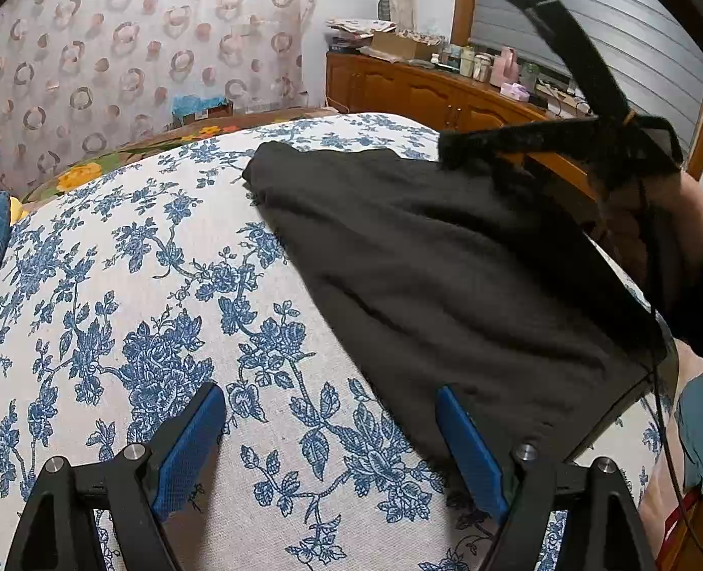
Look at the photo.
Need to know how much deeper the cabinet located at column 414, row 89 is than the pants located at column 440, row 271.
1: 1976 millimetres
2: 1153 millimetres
2
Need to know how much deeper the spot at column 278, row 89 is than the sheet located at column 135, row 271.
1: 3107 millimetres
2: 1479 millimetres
2
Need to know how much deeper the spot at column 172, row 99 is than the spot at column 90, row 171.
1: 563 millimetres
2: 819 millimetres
1
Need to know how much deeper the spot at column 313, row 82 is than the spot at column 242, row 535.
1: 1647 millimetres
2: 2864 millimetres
1
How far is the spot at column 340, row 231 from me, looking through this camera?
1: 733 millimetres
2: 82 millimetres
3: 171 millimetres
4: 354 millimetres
3
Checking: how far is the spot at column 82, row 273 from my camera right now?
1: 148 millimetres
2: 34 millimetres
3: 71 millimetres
1
